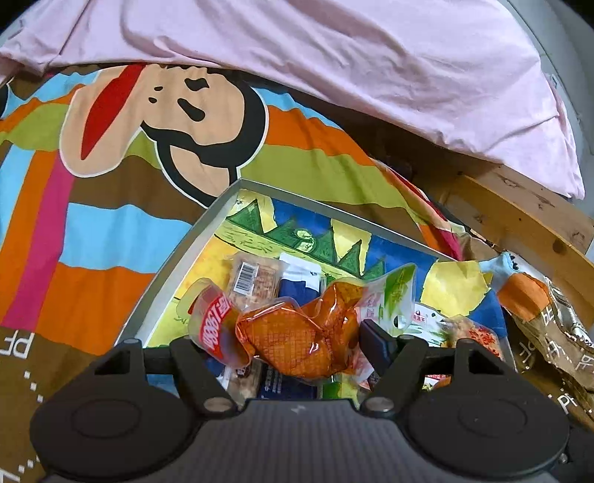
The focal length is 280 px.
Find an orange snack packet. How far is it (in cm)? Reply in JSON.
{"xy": [297, 342], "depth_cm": 13.4}
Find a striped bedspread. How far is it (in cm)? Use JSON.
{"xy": [93, 230], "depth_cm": 19.7}
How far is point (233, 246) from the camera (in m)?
0.275
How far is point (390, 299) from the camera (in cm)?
14.9
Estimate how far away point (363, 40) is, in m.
0.370
